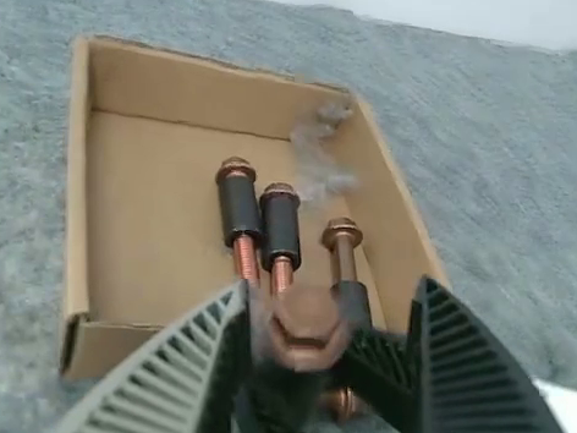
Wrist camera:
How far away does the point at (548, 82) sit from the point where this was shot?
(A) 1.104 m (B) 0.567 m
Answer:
(B) 0.567 m
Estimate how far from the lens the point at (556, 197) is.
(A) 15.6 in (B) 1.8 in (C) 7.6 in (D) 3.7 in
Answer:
(A) 15.6 in
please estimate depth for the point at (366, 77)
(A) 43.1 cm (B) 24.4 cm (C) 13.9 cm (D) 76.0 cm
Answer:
(A) 43.1 cm
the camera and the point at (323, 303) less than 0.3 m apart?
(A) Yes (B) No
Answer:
(A) Yes
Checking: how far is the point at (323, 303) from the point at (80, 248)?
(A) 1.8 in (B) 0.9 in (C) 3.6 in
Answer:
(C) 3.6 in
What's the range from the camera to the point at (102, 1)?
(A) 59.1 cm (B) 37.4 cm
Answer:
(B) 37.4 cm
